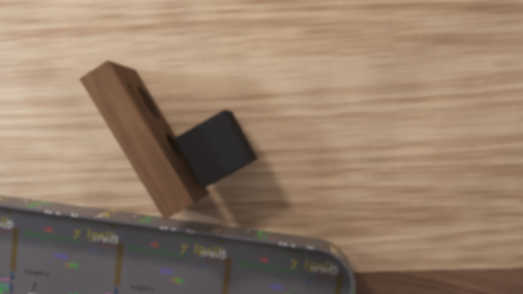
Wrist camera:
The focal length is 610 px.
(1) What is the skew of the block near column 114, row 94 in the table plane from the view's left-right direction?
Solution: About 59°.
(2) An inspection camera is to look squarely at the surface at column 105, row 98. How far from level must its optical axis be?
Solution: About 90°.
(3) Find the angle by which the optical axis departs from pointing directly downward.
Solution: About 6°.
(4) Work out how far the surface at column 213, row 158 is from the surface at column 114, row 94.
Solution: About 9 cm.
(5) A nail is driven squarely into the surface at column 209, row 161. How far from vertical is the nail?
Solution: About 0°.
